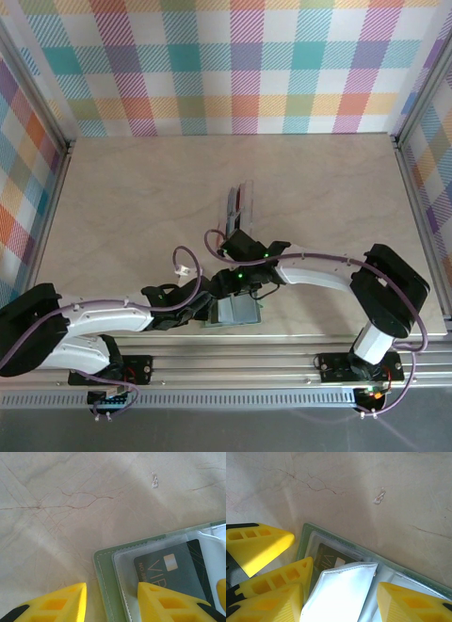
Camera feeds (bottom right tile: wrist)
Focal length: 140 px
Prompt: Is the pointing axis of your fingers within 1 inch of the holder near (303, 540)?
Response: no

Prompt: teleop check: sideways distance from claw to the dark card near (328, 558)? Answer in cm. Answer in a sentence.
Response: Laterally, the dark card near (328, 558) lies away from the gripper tips by 1.0 centimeters to the left.

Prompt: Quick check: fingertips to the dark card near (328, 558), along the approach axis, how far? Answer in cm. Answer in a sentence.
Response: Moving straight along its axis, the tool tip reaches the level of the dark card near (328, 558) after 4.7 centimeters.

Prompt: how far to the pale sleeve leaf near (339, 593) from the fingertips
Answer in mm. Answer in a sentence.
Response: The straight-line distance between the gripper tips and the pale sleeve leaf near (339, 593) is 7 millimeters.

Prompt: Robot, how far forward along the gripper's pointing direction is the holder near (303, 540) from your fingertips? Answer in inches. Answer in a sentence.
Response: The fingertips would draw even with the holder near (303, 540) after a forward move of 2.6 inches.

